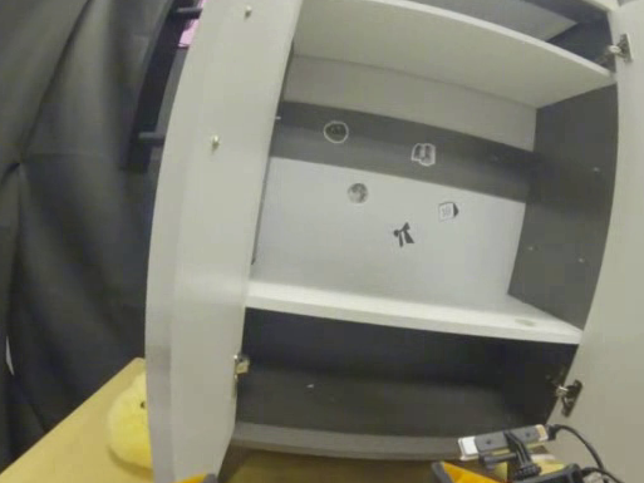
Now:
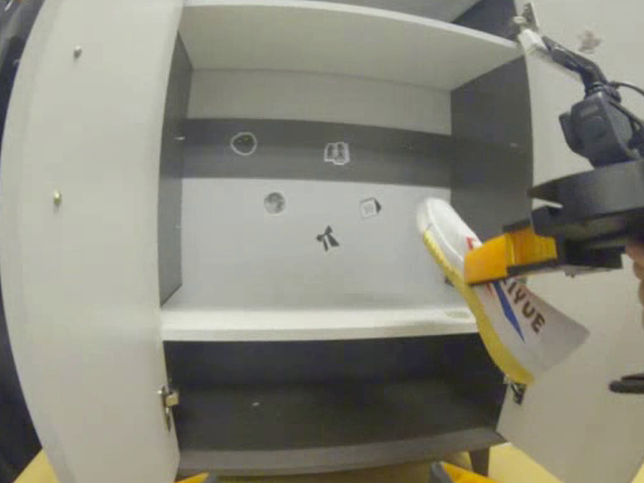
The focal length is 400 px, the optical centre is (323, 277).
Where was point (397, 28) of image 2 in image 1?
[501, 41]
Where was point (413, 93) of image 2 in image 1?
[502, 106]
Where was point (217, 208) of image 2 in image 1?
[302, 190]
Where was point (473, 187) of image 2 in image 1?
[550, 204]
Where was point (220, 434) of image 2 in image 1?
[275, 410]
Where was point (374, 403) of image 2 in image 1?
[425, 399]
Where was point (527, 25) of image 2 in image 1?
[622, 56]
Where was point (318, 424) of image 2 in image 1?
[370, 412]
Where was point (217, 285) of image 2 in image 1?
[294, 263]
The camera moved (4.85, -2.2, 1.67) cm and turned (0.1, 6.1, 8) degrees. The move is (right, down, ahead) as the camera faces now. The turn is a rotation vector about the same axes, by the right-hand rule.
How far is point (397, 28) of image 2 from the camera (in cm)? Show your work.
In image 1: (501, 41)
Lens distortion: too large to triangulate
Depth ≈ 42.8 cm
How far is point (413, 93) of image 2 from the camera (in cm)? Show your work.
In image 1: (502, 106)
Lens distortion: too large to triangulate
Depth ≈ 64.3 cm
